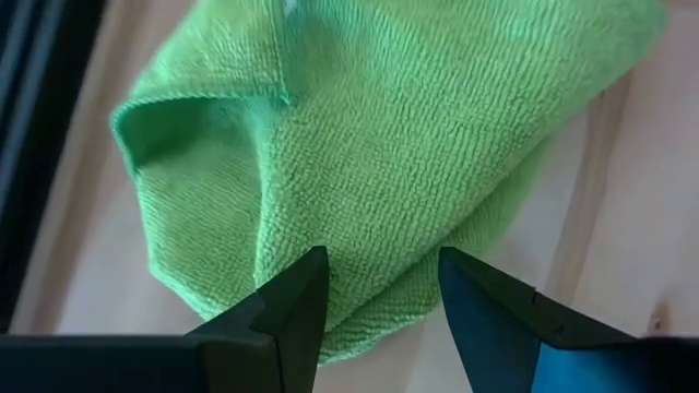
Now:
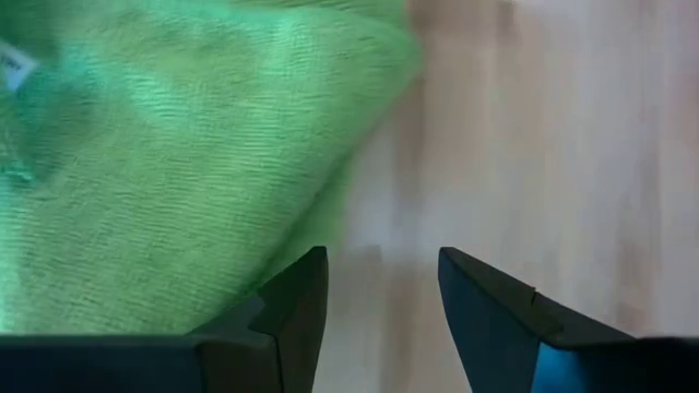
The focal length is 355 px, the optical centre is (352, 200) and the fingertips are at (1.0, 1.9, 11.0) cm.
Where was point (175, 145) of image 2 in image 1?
[408, 88]
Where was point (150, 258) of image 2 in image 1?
[377, 191]
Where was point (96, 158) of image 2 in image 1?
[337, 92]
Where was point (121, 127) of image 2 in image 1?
[361, 65]
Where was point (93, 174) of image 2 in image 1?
[334, 106]
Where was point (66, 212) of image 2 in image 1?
[315, 138]
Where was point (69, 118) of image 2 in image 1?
[319, 52]
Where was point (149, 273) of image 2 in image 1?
[376, 205]
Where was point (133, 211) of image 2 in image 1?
[365, 146]
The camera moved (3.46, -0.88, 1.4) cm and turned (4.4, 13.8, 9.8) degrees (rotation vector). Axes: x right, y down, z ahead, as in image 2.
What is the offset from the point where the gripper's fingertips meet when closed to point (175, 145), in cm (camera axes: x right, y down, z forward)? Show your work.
In image 1: (408, 88)
Lens distortion: small
Without the rotation = (408, 88) rotated by (-4.4, -13.8, -9.8) degrees = (305, 117)
Parallax in x = 305 − 175 = 130 px
Pixels from centre = 305 − 352 = -47 px
Depth = (focal length × move right − pixels from centre × move ahead) / parallax = (355 × 3.46 − (-47) × 1.4) / 130 = (1228.3 − (-65.8)) / 130 = 1294.1 / 130 = 10.0 cm
Right of the camera = (x − centre x) × depth / focal length = (175 − 352) × 10.0 / 355 = -5.0 cm
Down from the camera = (y − centre y) × depth / focal length = (145 − 200) × 10.0 / 355 = -1.5 cm
From the fingertips = (right, down, depth) − fingertips = (-5.0, -1.5, 10.0) − (1.0, 1.9, 11.0) = (-6.0, -3.4, -1.0) cm
Is that point where the fingertips would close? no
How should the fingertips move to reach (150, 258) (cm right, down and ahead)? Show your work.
In image 1: (377, 191)
Lens distortion: small
Without the rotation = (377, 191) rotated by (-4.4, -13.8, -9.8) degrees = (292, 222)
Parallax in x = 292 − 150 = 142 px
Pixels from centre = 292 − 352 = -60 px
Depth = (focal length × move right − pixels from centre × move ahead) / parallax = (355 × 3.46 − (-60) × 1.4) / 142 = (1228.3 − (-84)) / 142 = 1312.3 / 142 = 9.2 cm
Right of the camera = (x − centre x) × depth / focal length = (150 − 352) × 9.2 / 355 = -5.2 cm
Down from the camera = (y − centre y) × depth / focal length = (258 − 200) × 9.2 / 355 = 1.5 cm
From the fingertips = (right, down, depth) − fingertips = (-5.2, 1.5, 9.2) − (1.0, 1.9, 11.0) = (-6.2, -0.4, -1.8) cm
Is that point where the fingertips would close? no
